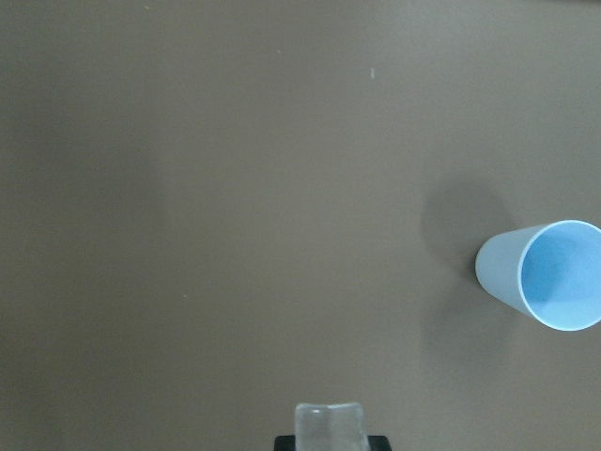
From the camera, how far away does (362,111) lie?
371mm

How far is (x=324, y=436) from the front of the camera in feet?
0.464

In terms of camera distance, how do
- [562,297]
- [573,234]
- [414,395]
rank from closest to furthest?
[573,234], [562,297], [414,395]

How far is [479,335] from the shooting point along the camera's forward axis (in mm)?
381

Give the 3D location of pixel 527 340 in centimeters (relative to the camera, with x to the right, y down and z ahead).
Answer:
(20.0, 9.9, 38.5)

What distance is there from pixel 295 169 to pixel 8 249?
23.7 centimetres

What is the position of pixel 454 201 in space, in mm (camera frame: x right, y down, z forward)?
(134, -23, 379)

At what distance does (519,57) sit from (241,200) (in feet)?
0.903

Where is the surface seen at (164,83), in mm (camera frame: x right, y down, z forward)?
(-111, -118, 356)

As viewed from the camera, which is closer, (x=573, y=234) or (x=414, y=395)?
(x=573, y=234)

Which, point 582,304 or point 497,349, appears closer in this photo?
point 582,304

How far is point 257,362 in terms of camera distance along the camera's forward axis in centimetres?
36.2

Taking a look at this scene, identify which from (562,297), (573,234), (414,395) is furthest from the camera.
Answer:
(414,395)

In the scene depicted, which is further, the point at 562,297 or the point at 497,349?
the point at 497,349

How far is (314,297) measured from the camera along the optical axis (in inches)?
14.46

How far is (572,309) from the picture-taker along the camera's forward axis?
0.330 meters

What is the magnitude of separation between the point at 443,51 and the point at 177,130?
0.238 m

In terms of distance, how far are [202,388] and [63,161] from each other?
0.215m

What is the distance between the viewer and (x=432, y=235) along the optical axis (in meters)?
0.377

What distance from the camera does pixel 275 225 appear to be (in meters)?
0.364

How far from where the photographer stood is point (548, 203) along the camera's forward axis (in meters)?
0.388

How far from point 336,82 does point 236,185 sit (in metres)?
0.122

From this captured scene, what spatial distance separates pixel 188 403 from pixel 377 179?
24.3cm
